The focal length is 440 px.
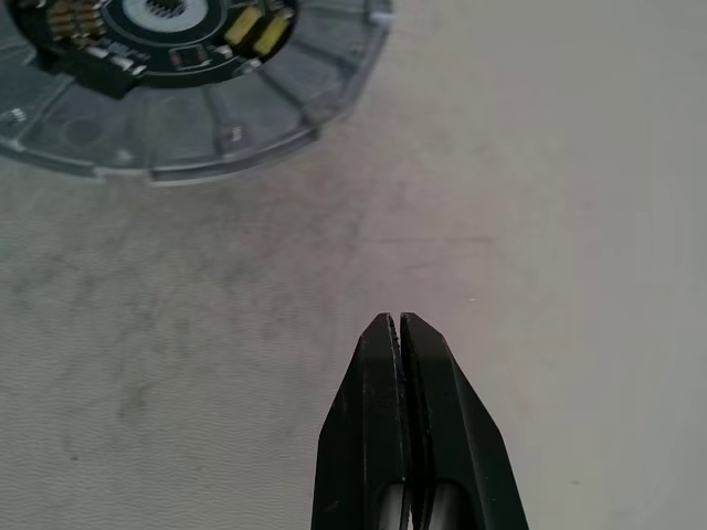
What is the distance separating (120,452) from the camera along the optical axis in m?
0.12

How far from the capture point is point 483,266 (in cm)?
16.4

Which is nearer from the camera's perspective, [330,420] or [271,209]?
[330,420]

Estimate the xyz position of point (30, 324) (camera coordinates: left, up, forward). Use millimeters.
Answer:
(87, -17, 118)

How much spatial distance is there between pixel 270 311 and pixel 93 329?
0.165 ft

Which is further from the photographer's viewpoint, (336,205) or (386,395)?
(336,205)

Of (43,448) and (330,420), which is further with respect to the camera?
(43,448)

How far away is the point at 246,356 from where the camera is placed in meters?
0.13

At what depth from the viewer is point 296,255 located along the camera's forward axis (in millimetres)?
145

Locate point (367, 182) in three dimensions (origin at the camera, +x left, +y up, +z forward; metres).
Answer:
(-0.007, 0.029, 0.156)

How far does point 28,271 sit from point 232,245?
56 mm

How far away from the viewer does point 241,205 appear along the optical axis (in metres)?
0.14

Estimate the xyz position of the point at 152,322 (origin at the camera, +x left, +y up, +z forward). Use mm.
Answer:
(57, -18, 128)

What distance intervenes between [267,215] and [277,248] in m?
0.01

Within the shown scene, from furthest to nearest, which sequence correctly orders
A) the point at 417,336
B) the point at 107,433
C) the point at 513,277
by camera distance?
the point at 513,277 → the point at 107,433 → the point at 417,336

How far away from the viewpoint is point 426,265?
157mm

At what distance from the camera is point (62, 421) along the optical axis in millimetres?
115

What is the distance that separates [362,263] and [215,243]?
0.161 ft

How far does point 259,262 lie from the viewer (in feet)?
0.46

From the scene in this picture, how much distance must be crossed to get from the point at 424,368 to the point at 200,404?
0.08 meters

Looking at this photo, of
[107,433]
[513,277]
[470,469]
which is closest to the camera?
[470,469]

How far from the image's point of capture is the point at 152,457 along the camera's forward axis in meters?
0.12
